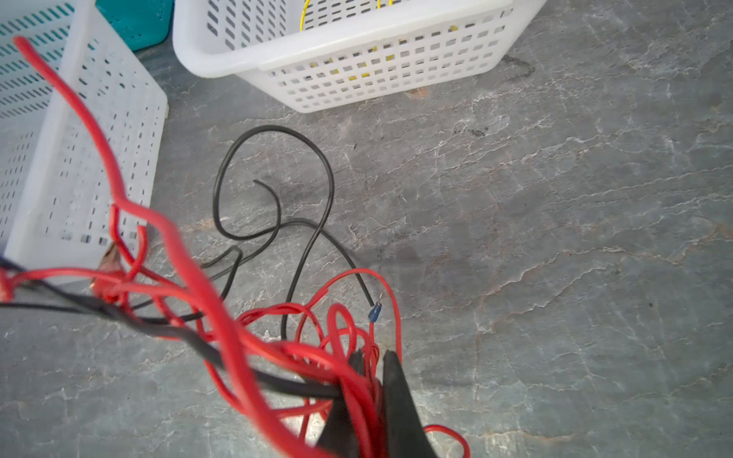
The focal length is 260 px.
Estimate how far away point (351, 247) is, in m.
0.22
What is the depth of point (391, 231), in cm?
21.7
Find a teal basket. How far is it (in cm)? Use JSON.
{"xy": [138, 20], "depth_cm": 29.1}
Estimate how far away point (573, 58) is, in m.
0.22
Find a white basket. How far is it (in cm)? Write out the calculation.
Pixel: (362, 53)
Edge pixels: (177, 56), (502, 56)
Size in the image = 502 - 177 = 325 px
Physical size ~ 23.0 cm
Distance = focal length * physical size / size in the image = 260 * 23.0 / 325 = 18.4 cm
